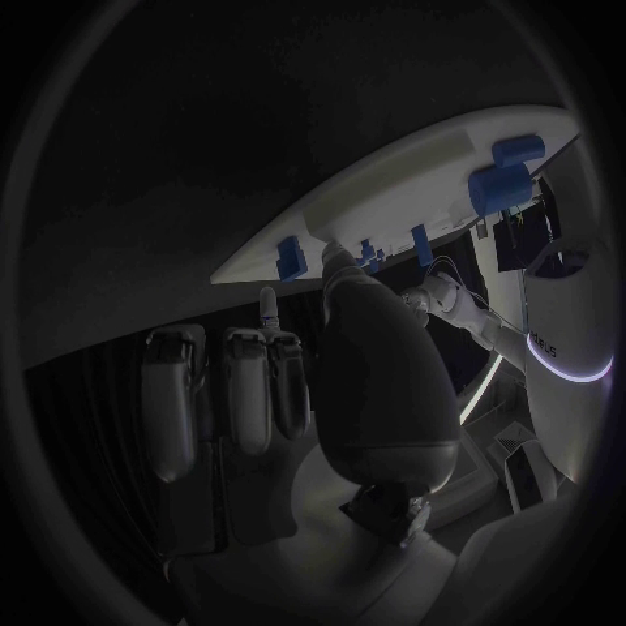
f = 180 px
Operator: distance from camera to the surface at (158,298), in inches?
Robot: ~5.7 in
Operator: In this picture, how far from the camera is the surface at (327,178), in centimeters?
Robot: ~9.2 cm
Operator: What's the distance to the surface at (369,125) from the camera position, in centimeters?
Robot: ~6.1 cm
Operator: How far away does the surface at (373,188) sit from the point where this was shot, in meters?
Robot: ~0.082 m
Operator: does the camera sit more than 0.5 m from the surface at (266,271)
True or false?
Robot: False
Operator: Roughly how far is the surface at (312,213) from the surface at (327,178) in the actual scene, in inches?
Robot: ~0.8 in
